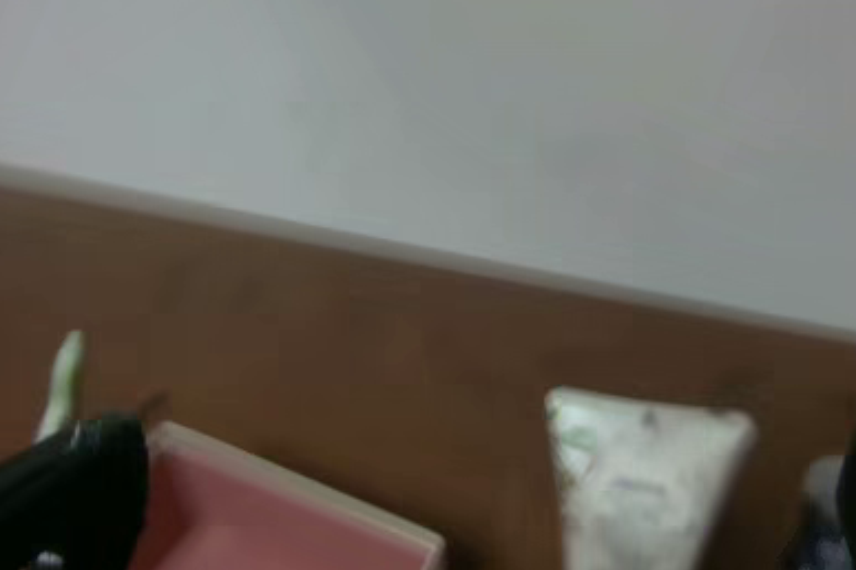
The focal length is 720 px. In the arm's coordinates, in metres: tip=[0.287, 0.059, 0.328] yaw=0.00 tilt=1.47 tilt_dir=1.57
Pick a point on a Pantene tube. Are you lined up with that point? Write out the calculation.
Pantene tube: at (651, 456)
Spot straight below the gripper: below the image
Error right in the image: about 0.055 m
Error up in the image: about 0.131 m
Image right, in the arm's axes = (cos(yaw), sin(yaw)) = (cos(0.00), sin(0.00)) = (1.000, 0.000)
Image up, in the arm's axes = (-sin(yaw), cos(yaw)) = (0.000, 1.000)
Move = error right * image right + error up * image up = 0.055 * (1.000, 0.000) + 0.131 * (0.000, 1.000) = (0.055, 0.131) m
Goal = tip + move = (0.287, 0.059) + (0.055, 0.131) = (0.342, 0.190) m
Length of the move = sqrt(0.055^2 + 0.131^2) = 0.142 m
Lined up (within 0.02 m)? 0.142 >= 0.02, so no
